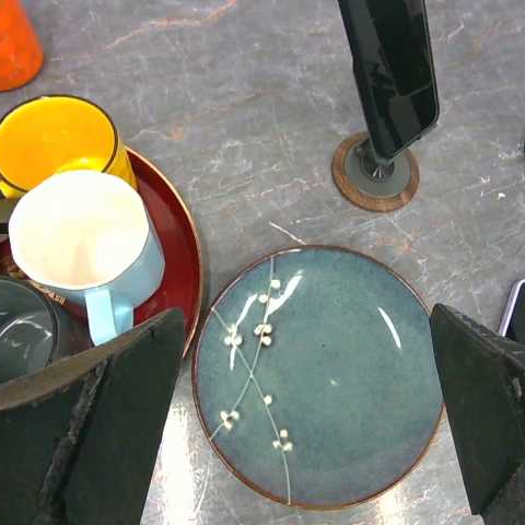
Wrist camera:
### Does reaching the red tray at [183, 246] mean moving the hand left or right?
left

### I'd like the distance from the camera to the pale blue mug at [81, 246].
0.267 metres

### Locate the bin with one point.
I can't spot any bin.

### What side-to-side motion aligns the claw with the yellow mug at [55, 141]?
0.207 metres left

